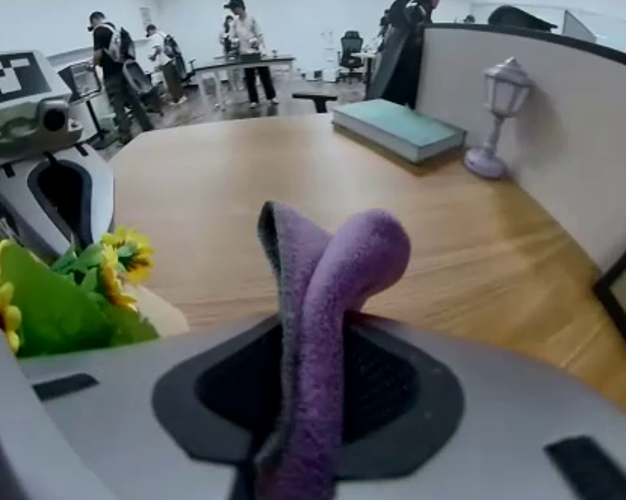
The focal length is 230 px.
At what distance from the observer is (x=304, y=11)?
3.154m

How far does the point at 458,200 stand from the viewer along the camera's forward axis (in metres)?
0.280

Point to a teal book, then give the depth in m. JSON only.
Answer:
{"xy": [399, 130], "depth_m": 0.355}

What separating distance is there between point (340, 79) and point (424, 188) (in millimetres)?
5193

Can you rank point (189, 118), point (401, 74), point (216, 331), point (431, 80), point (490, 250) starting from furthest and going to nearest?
point (189, 118) → point (401, 74) → point (431, 80) → point (490, 250) → point (216, 331)

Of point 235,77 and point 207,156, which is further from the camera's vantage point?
point 235,77

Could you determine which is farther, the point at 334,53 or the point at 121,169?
the point at 334,53

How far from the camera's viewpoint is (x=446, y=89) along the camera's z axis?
393mm

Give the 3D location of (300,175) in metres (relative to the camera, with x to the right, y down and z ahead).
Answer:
(-0.019, -0.109, 0.323)

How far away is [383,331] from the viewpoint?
8.6cm

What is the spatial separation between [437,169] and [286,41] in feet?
17.988

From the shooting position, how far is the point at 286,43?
361.7 cm

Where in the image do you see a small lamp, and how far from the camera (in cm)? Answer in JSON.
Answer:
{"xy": [499, 112], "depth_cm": 24.3}

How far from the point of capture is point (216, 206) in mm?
282

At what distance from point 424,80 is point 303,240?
2.118 feet

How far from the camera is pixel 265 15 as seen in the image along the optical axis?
309.9cm

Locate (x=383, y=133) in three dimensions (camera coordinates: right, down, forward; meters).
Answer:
(0.130, -0.206, 0.364)

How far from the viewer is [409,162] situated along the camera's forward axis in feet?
1.131

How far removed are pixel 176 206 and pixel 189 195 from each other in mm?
26
